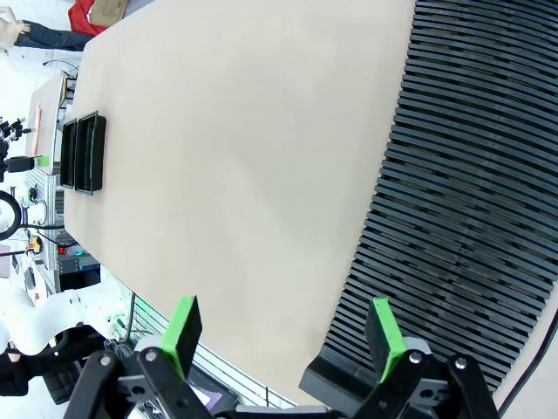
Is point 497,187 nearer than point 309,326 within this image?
Yes

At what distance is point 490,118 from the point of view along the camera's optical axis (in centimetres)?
20.0

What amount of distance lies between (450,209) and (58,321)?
3.100 feet

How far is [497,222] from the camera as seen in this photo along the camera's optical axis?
0.205 m

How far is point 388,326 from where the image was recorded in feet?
0.365

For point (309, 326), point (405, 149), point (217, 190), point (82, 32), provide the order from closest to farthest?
1. point (405, 149)
2. point (309, 326)
3. point (217, 190)
4. point (82, 32)

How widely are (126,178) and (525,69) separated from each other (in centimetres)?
62.6

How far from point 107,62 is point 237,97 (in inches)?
19.29

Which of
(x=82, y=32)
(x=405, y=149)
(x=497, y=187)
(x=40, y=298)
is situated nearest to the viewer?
(x=497, y=187)

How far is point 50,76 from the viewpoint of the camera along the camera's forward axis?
8.130 feet

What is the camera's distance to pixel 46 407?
6.737ft

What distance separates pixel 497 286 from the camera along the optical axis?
0.672ft

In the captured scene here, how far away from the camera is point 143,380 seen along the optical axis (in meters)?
0.088

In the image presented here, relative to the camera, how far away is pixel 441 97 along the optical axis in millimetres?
225

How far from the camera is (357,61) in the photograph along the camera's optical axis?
0.284 metres

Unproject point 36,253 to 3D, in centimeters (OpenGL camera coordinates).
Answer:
(-167.8, -24.7, -166.9)

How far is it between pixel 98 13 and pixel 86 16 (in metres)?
0.131

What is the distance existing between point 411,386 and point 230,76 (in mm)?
400

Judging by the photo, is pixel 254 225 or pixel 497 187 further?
pixel 254 225

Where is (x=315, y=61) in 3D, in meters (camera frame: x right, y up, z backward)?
(0.039, 0.171, -0.311)

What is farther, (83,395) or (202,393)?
(202,393)

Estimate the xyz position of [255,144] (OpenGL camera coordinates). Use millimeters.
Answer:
(-30, 88, -366)

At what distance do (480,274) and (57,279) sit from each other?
2.795 meters
